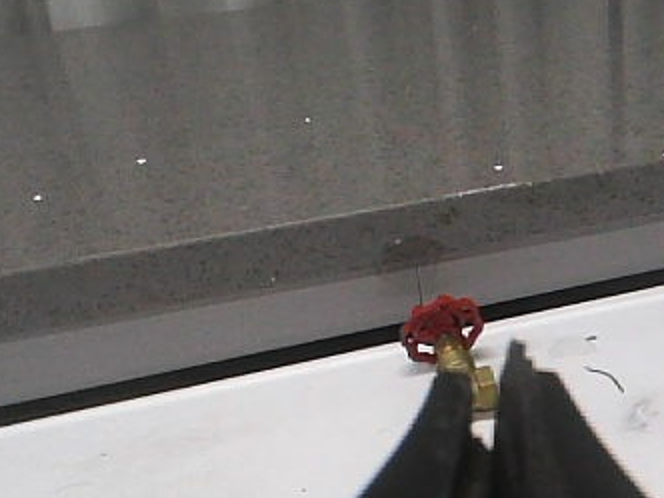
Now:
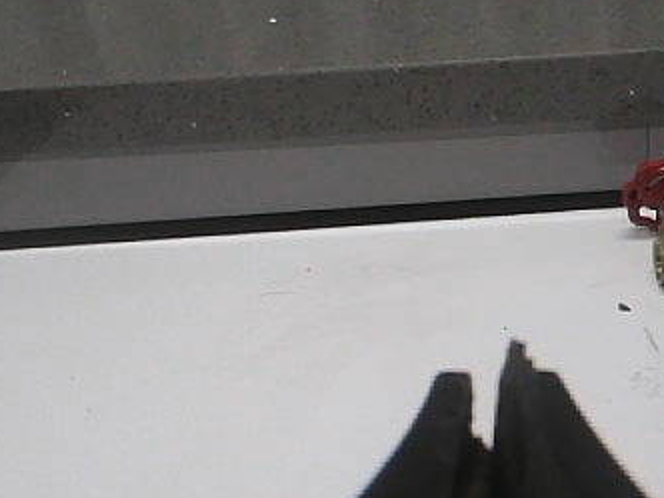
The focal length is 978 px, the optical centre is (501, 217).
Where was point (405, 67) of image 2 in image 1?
[180, 244]
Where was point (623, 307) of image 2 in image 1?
hidden
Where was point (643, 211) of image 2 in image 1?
[420, 347]
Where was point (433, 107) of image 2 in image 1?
[212, 276]
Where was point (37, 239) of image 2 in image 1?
out of view
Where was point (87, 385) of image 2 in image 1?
out of view
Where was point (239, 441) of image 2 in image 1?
out of view
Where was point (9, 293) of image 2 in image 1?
out of view
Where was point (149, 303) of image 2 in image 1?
out of view
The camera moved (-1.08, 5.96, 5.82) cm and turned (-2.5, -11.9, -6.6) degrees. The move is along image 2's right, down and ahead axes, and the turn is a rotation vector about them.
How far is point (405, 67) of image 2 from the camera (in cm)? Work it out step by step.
Match in image 1: (180, 244)
Lens distortion: small
Corrected for the turn = (180, 244) rotated by (2.5, 11.9, 6.6) degrees = (395, 177)
Shift in y = 177 − 67 = 110 px
Pixels from centre = 177 − 217 = -40 px
Depth = (focal length × move down − pixels from centre × move ahead) / shift = (978 × 5.96 − (-40) × 5.82) / 110 = (5828.88 − (-232.8)) / 110 = 6061.68 / 110 = 55.1 cm
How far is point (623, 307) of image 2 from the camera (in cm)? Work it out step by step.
Match in image 1: hidden, so can't triangulate
Estimated depth ≈ 48.6 cm
